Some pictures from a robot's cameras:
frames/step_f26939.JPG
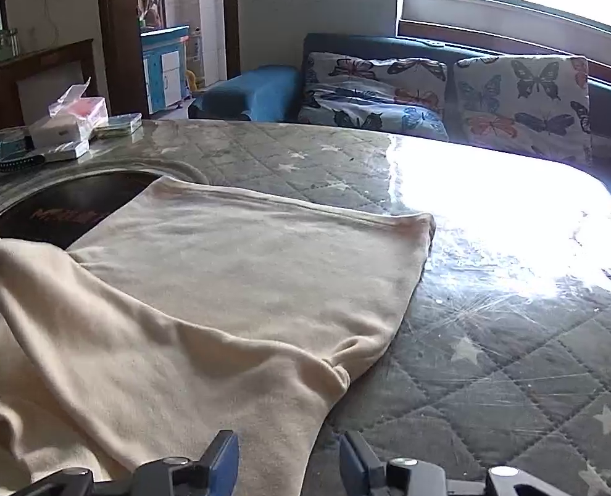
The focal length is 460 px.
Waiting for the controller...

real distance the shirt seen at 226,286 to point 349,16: 81 inches
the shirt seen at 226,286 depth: 12 inches
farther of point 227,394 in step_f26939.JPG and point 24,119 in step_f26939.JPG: Point 24,119 in step_f26939.JPG
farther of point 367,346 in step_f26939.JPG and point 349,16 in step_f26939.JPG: Point 349,16 in step_f26939.JPG
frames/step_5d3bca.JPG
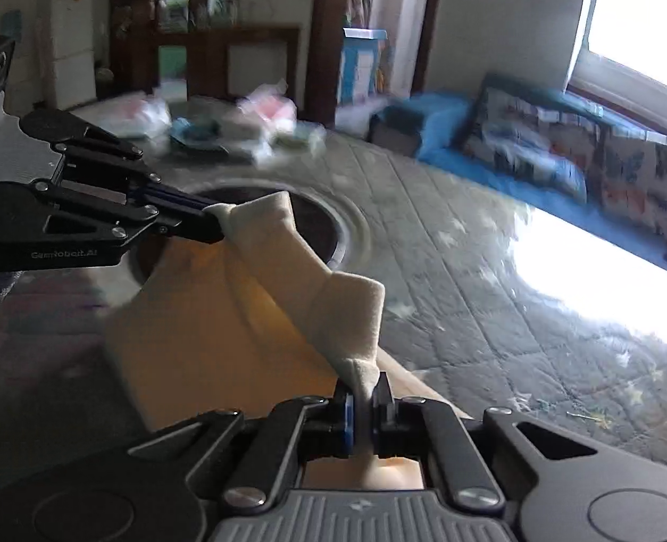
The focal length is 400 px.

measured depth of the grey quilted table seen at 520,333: 13 inches
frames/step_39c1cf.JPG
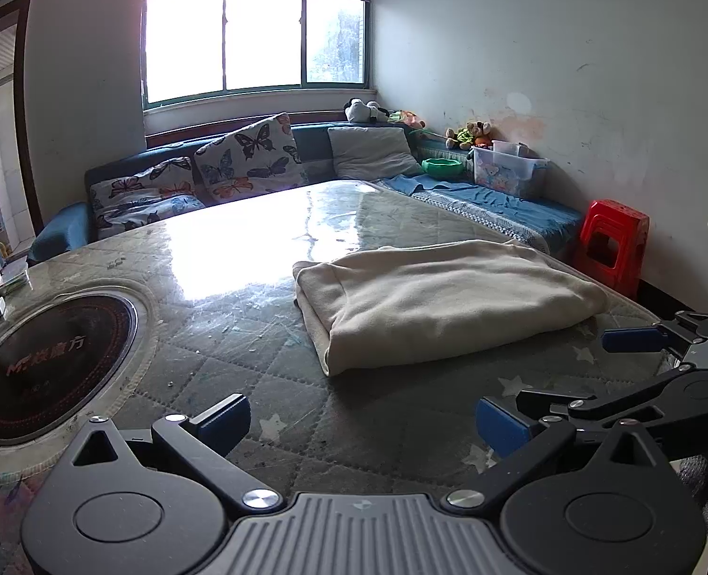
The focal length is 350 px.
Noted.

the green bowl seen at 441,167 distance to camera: 81 inches
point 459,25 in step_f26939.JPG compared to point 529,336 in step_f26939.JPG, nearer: Point 529,336 in step_f26939.JPG
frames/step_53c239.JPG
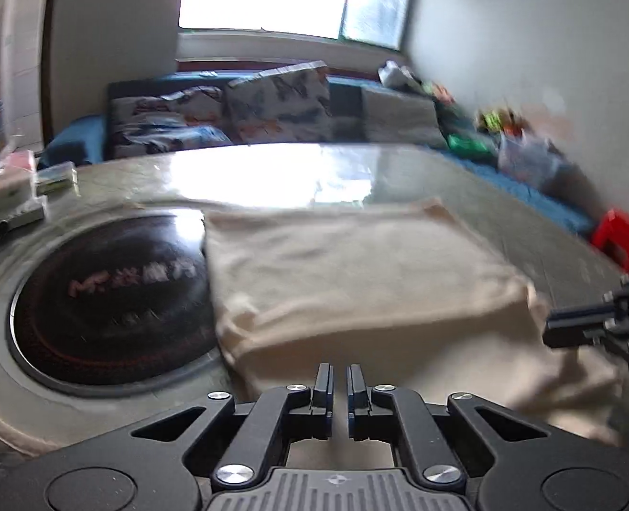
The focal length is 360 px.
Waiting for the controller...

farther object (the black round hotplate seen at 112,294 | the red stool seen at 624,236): The red stool
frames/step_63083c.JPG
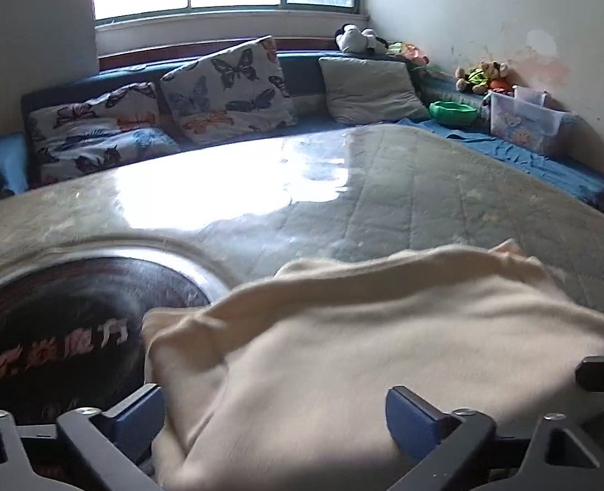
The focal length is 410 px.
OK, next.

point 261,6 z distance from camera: 102 inches
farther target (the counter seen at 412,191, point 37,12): Point 37,12
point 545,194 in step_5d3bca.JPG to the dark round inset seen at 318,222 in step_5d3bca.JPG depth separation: 39 inches
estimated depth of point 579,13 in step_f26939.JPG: 85 inches
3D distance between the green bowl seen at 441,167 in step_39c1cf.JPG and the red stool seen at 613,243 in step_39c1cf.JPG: 44 inches
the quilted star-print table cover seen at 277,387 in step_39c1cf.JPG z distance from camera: 8 inches
